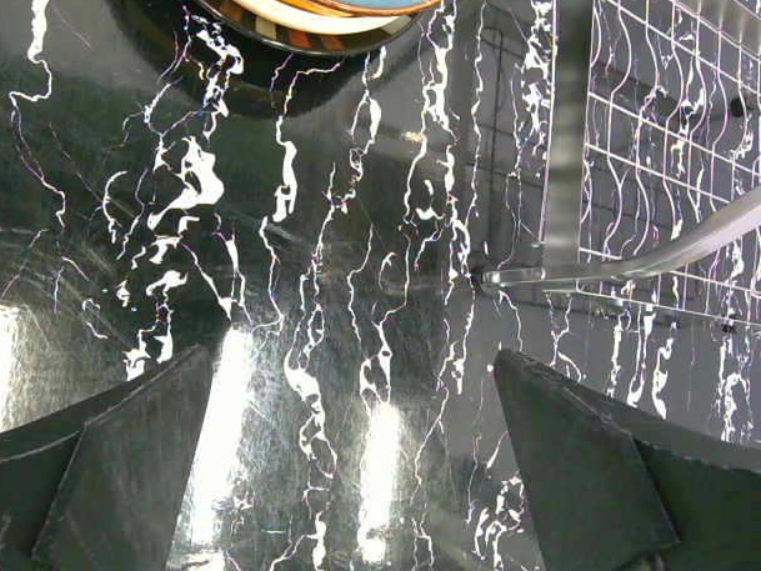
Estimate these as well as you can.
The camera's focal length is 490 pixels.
**Give the along-axis distance from the fingertip plane to the cream plate located at column 279, row 13. No need to be exact.**
Approximately 203 mm.

**In which direction and by how much should the end effector translate sideways to align with the cream plate located at column 279, row 13? No need to be exact.**
Maybe 45 mm left.

